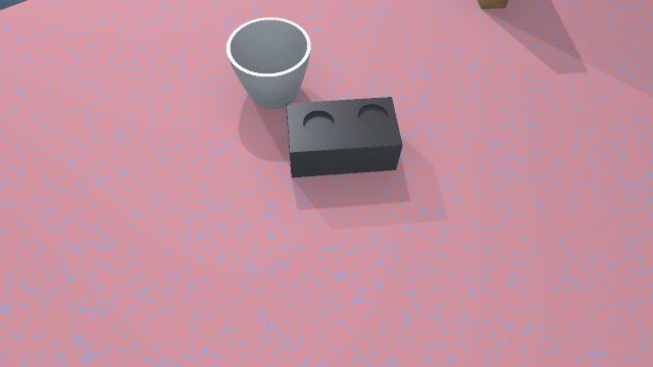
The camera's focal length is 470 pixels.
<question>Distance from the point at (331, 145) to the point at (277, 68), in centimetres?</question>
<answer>10.6 cm</answer>
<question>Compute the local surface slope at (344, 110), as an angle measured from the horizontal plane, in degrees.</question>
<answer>0°</answer>
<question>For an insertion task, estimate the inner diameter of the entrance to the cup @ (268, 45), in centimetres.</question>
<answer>5.6 cm</answer>
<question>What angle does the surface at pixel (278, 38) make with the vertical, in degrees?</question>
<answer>12°</answer>
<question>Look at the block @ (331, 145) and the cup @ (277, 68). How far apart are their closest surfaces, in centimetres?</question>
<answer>1.4 cm</answer>
